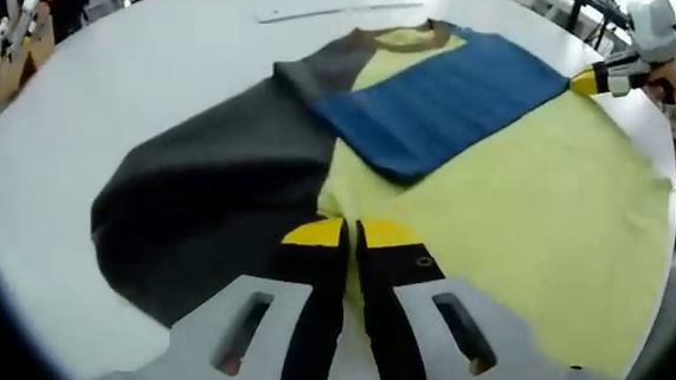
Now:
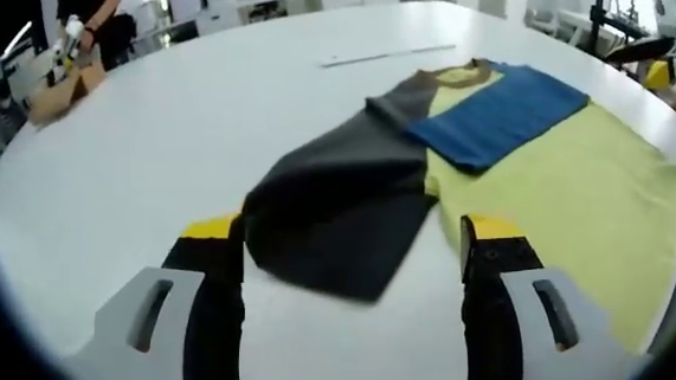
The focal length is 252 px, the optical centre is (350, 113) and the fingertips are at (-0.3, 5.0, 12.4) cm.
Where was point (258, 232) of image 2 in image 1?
[108, 247]
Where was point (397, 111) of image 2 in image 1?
[311, 82]
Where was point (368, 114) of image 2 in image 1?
[272, 85]
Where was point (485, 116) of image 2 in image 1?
[436, 94]
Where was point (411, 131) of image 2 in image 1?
[320, 113]
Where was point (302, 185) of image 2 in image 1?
[154, 189]
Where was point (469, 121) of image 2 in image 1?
[410, 100]
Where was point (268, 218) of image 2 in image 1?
[115, 231]
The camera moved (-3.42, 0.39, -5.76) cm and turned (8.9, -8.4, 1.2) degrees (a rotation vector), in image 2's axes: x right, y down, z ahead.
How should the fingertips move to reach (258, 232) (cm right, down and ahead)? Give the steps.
In image 1: (108, 247)
Lens distortion: too large to triangulate
Estimated depth ≈ 14.1 cm
Right of the camera ≈ -5.9 cm
Down from the camera ≈ 7.7 cm
From the fingertips = (right, down, depth) − fingertips = (-5.9, 7.7, 14.1) − (-0.3, 5.0, 12.4) = (-5.6, 2.7, 1.7) cm
Between the fingers? no
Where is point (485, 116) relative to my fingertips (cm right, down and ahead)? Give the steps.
In image 1: (436, 94)
Lens distortion: too large to triangulate
Estimated depth ≈ 25.7 cm
Right of the camera ≈ 15.4 cm
Down from the camera ≈ 0.4 cm
From the fingertips = (right, down, depth) − fingertips = (15.4, 0.4, 25.7) − (-0.3, 5.0, 12.4) = (15.7, -4.6, 13.3) cm
Between the fingers? no
